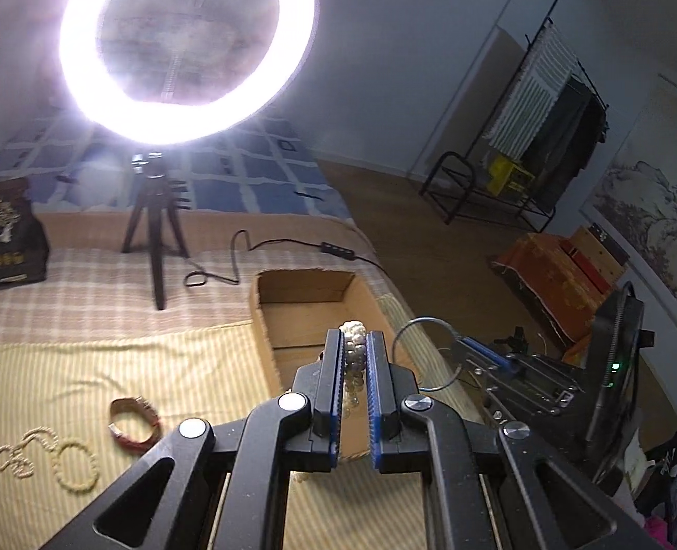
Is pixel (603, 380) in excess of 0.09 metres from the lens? yes
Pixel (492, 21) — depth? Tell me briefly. The z-distance from the camera to pixel (492, 21) is 138.9 centimetres.
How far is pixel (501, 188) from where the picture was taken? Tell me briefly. In this image, the depth of pixel (501, 188) is roughly 193.9 centimetres.
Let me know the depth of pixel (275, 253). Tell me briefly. Measured from the camera, pixel (275, 253) is 56.1 centimetres away.
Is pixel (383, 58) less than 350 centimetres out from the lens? yes
